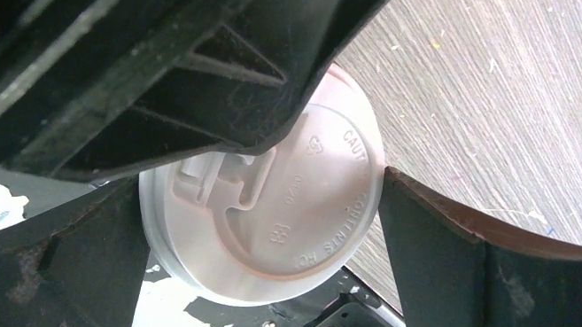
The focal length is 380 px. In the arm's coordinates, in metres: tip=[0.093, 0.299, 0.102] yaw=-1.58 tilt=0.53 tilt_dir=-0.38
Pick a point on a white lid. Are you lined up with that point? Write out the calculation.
White lid: at (258, 221)
Going straight down, the gripper lands at: (268, 175)
Offset right in the image: about -0.009 m
Offset up in the image: about 0.002 m
Image right, in the arm's axes = (cos(yaw), sin(yaw)) = (cos(-1.58), sin(-1.58)) = (-0.009, -1.000)
Image up, in the arm's axes = (-sin(yaw), cos(yaw)) = (1.000, -0.009)
Move = offset right * image right + offset up * image up = -0.009 * (-0.009, -1.000) + 0.002 * (1.000, -0.009) = (0.002, 0.009) m
Target = tip + move = (0.093, 0.299) + (0.002, 0.009) = (0.095, 0.308) m
Length of the move = sqrt(0.002^2 + 0.009^2) = 0.009 m
Lined up (within 0.02 m)? 0.009 < 0.02, so yes
